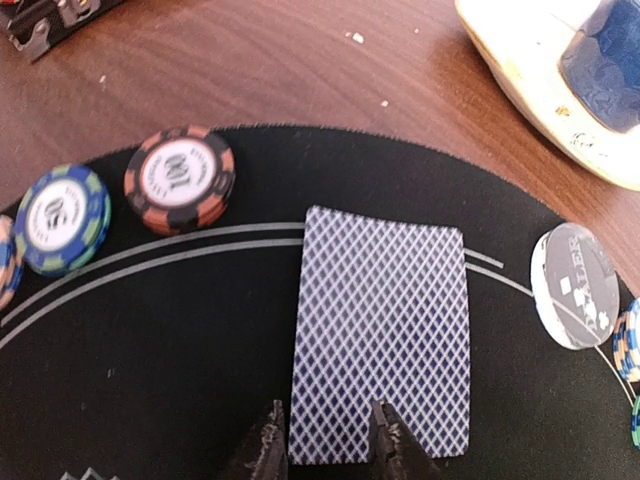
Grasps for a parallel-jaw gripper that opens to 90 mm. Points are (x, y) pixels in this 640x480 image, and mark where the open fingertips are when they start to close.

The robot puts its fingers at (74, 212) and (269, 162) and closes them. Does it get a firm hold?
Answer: No

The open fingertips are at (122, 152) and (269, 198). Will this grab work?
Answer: Yes

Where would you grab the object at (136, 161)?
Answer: [[169, 287], [214, 110]]

